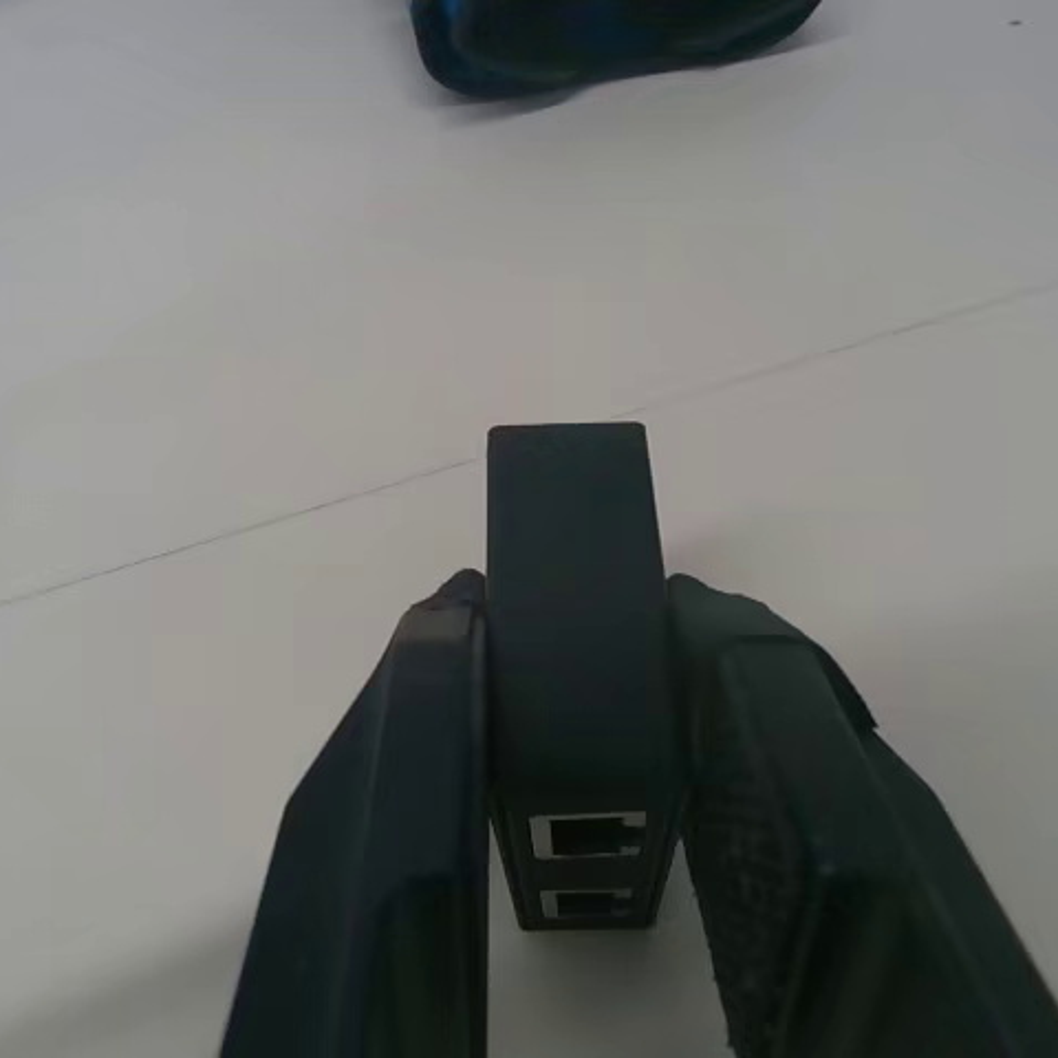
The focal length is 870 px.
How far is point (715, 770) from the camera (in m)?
0.070
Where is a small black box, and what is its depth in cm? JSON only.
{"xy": [567, 640], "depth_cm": 8.1}
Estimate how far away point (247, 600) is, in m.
0.158
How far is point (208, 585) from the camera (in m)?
0.161
